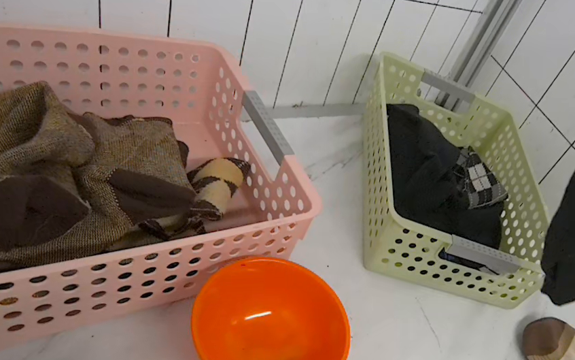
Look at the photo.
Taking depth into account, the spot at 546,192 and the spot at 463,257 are 33.5 cm apart.
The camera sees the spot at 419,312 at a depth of 43.8 cm.
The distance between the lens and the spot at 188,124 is 52.4 cm.
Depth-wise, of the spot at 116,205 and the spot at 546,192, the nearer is the spot at 116,205.
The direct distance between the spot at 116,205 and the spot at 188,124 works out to 18.6 cm.
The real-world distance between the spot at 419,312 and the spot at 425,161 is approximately 14.6 cm.
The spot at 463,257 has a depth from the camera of 41.3 cm.
